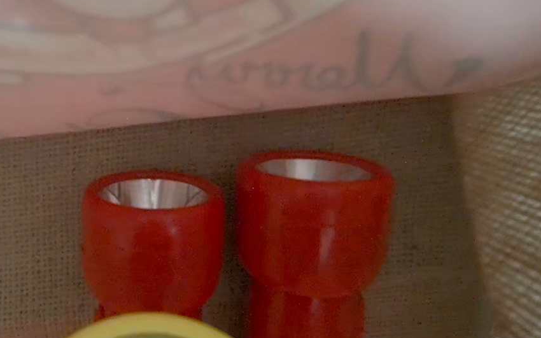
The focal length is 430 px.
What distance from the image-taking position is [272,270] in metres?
0.13

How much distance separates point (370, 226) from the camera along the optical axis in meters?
0.14

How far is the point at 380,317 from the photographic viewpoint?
0.572 ft

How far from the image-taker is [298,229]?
130 millimetres

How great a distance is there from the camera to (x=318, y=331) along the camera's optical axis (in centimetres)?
14.1

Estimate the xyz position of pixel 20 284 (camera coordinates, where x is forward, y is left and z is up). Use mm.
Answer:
(143, 93, -41)

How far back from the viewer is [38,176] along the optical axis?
0.14m

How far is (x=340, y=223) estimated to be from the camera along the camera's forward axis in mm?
130

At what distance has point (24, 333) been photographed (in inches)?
5.76

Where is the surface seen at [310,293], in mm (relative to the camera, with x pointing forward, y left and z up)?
(135, -10, -34)

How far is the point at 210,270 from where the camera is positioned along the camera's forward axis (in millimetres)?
129

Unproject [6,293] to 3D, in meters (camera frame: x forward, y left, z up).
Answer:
(0.142, 0.099, -0.045)
